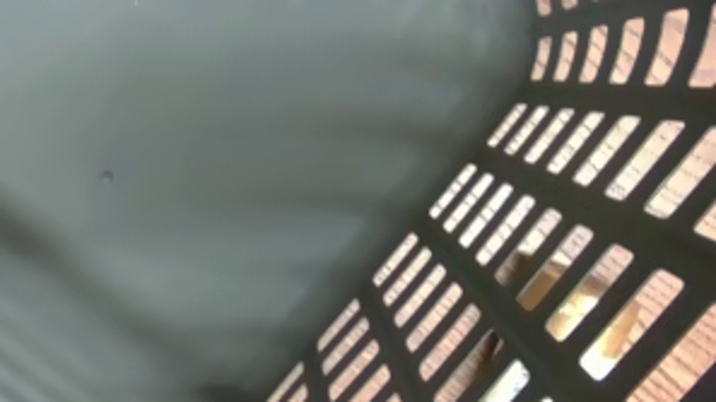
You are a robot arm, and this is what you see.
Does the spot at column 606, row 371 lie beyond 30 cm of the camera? no
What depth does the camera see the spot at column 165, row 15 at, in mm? 335 mm
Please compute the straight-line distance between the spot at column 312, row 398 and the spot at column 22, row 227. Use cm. 15.3 cm
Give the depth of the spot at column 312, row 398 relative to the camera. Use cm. 30.3 cm
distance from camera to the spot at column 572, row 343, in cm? 18.2 cm
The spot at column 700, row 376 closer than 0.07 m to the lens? no
